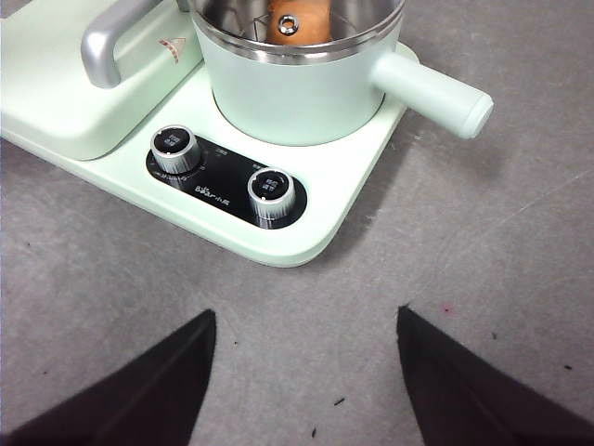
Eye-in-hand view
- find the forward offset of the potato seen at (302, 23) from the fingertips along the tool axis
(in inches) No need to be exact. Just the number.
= 9
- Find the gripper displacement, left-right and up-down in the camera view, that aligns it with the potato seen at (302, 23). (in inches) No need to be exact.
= 0 left; 4 up
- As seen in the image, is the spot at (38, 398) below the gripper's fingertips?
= yes
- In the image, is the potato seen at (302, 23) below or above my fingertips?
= above
